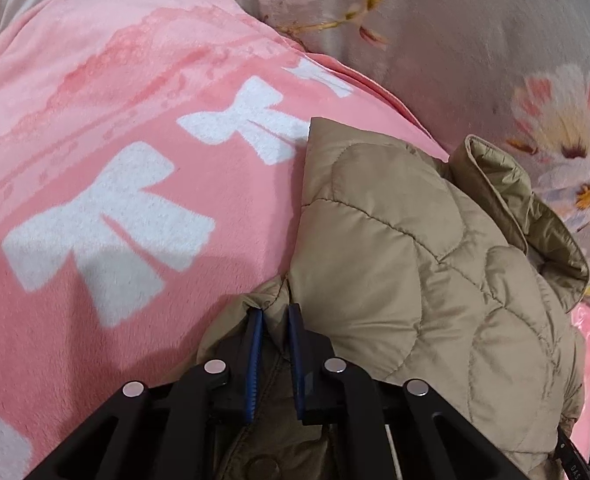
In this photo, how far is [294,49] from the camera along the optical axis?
316mm

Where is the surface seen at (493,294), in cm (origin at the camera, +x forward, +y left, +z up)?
(13.2, -12.4, -3.3)

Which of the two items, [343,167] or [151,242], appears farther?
[343,167]

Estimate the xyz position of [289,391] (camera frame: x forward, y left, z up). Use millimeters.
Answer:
(89, 1, -56)

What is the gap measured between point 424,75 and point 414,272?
31.3 centimetres

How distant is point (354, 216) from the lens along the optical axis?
14.0 cm

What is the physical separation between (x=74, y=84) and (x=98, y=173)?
5.01 inches

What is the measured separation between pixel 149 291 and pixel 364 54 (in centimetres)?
39.4

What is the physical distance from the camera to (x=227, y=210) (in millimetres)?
154

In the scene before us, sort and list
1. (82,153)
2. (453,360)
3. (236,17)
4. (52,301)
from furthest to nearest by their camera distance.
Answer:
(236,17)
(82,153)
(453,360)
(52,301)

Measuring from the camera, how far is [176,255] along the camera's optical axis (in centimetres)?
12.5

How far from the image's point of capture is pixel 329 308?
0.11 meters

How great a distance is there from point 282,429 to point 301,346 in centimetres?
3.3

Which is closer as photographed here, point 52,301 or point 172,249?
point 52,301

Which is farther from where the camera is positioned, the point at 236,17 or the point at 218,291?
the point at 236,17

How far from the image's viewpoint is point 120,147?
5.65 inches

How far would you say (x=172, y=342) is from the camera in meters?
0.10

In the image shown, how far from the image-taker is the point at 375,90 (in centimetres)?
34.5

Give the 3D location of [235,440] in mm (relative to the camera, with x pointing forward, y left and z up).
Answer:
(71, 19, -68)

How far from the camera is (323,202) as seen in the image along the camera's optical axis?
0.14 metres

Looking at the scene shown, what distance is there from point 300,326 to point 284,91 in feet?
0.77

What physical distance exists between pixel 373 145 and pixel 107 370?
20.5cm

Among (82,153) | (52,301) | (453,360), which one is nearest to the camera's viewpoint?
(52,301)
